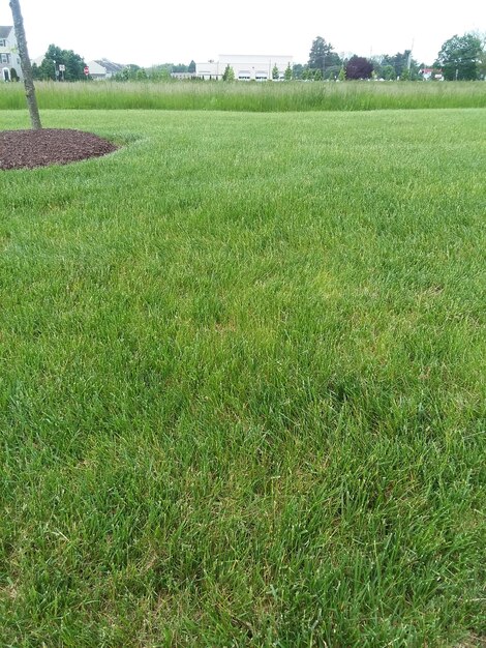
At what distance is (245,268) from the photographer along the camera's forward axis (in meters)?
2.46

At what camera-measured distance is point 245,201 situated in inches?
136

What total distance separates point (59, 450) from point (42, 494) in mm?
168

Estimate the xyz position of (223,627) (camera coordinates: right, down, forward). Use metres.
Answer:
(-0.04, 0.62, 0.91)

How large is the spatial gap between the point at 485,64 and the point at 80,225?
65.9m

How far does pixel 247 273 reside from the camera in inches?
95.7

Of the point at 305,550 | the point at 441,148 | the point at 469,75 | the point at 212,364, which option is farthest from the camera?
the point at 469,75

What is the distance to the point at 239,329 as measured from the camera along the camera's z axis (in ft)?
6.36

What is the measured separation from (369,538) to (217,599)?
39cm

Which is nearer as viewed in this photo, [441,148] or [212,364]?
[212,364]

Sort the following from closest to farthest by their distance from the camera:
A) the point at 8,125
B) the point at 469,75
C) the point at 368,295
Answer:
the point at 368,295
the point at 8,125
the point at 469,75

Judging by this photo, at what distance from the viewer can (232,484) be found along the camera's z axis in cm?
123

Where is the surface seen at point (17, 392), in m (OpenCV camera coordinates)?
(-0.79, 0.24, 1.57)

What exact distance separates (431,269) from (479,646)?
74.1 inches

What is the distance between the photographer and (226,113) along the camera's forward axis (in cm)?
1363

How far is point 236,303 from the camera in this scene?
2113 millimetres

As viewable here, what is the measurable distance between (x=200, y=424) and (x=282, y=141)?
602 cm

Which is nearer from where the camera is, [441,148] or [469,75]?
[441,148]

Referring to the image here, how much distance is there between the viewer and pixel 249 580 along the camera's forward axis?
3.28 ft

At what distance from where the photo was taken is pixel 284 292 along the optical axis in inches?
86.8

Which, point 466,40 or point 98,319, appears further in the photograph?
point 466,40

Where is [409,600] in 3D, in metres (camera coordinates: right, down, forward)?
(0.36, 0.60, 0.97)

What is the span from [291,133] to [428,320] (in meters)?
6.50
